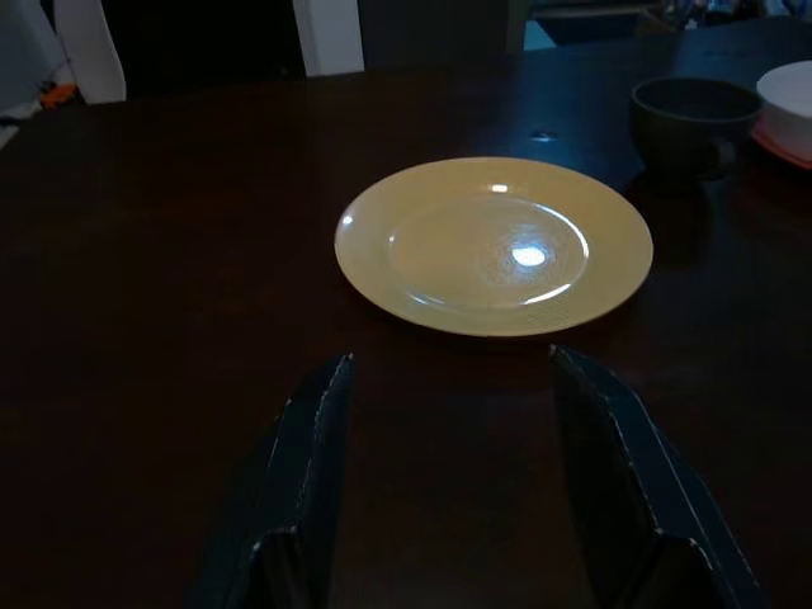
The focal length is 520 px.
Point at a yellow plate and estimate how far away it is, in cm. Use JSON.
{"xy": [491, 244], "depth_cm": 36.1}
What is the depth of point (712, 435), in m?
0.253
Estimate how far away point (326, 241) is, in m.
0.387
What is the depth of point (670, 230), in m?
0.376
